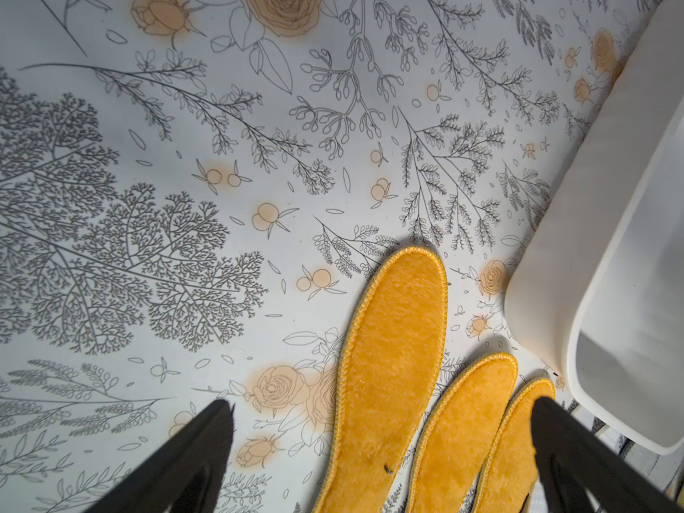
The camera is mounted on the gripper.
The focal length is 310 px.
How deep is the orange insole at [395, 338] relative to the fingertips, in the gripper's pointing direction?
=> Approx. 9.5 centimeters
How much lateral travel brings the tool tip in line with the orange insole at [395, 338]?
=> 1.2 centimeters to the right
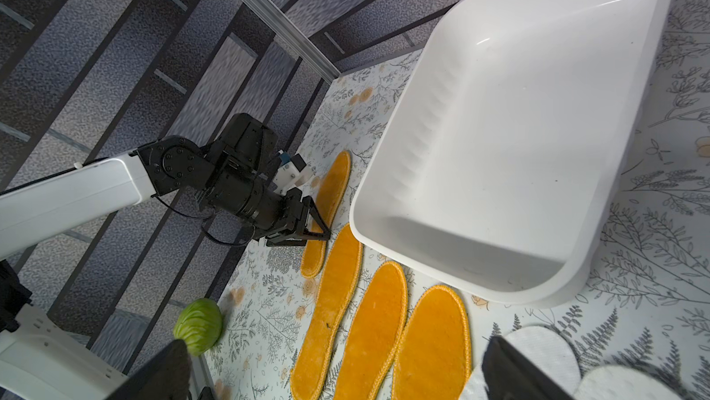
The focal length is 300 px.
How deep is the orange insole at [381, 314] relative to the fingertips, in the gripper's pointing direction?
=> Approx. 18.9 centimeters
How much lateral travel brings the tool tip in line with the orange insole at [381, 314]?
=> 5.4 centimeters to the right
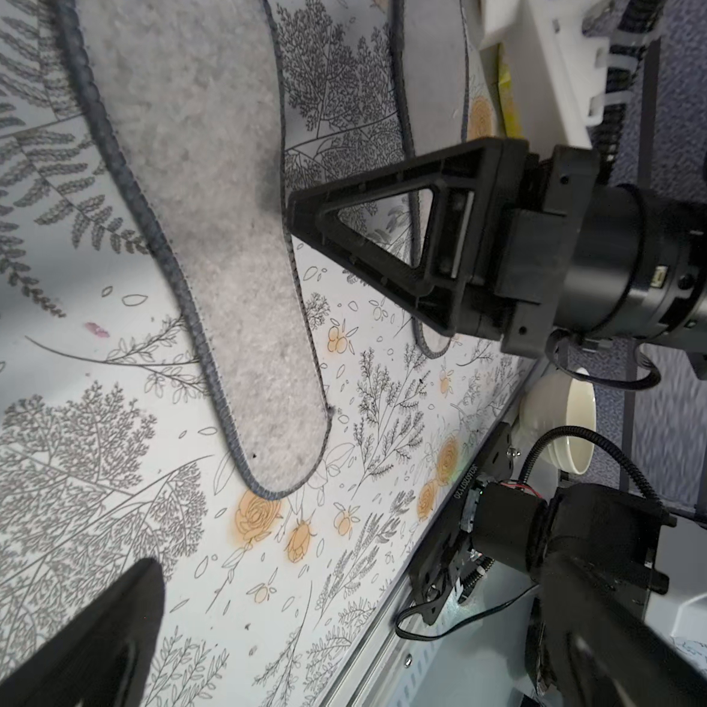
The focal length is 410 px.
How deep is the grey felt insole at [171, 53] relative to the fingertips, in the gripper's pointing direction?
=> Approx. 11.1 centimeters
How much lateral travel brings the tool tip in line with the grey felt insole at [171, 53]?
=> 6.3 centimeters to the left
